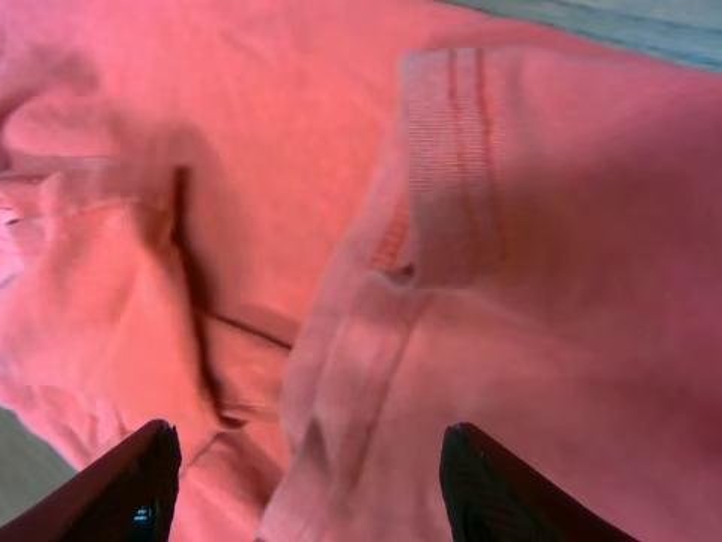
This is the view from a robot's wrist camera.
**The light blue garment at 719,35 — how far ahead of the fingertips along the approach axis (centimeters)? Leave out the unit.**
5.4

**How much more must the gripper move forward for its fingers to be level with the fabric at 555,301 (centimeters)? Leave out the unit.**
3.6

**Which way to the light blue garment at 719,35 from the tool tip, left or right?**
right

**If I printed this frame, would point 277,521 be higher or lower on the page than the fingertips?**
lower

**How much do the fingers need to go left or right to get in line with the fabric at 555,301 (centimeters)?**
6.2 to the right

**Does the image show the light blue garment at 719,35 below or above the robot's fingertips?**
above

